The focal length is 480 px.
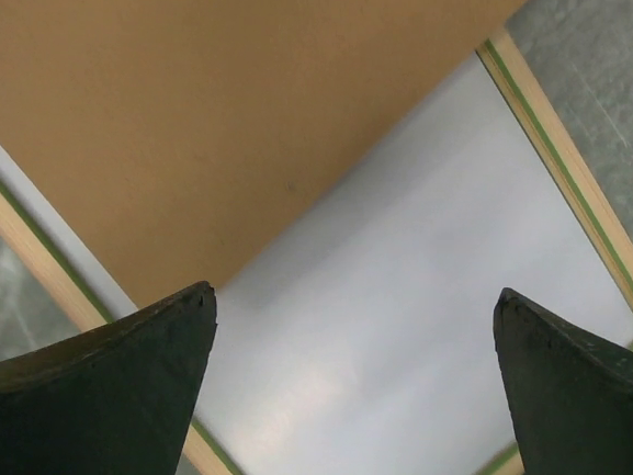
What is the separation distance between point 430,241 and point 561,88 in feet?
0.51

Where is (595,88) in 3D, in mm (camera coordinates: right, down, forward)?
(215, -116, 342)

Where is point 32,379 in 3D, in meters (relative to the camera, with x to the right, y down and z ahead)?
(-0.044, 0.022, 0.079)

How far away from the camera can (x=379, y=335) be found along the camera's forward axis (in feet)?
1.10

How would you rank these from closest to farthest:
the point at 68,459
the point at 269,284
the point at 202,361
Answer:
1. the point at 68,459
2. the point at 202,361
3. the point at 269,284

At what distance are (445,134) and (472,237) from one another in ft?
0.25

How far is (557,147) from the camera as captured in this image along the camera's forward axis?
324 mm

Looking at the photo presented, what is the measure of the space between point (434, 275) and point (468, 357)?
0.220ft

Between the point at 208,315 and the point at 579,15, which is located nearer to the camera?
the point at 208,315

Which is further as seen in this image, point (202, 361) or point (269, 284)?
point (269, 284)

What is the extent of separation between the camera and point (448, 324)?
33.8 cm

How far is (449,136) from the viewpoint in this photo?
0.33 metres

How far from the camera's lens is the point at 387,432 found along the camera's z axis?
33.7 cm

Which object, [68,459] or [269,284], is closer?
[68,459]

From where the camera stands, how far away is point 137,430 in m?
0.10

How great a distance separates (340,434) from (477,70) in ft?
0.92

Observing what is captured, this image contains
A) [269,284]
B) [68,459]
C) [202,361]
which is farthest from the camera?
[269,284]

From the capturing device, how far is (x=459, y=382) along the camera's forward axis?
13.41 inches

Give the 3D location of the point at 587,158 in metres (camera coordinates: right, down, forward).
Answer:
(0.210, -0.061, 0.343)

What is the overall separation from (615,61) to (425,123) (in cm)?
16.6

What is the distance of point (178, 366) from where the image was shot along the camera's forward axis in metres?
0.12

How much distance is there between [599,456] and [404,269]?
260 mm

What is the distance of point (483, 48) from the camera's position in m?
0.33
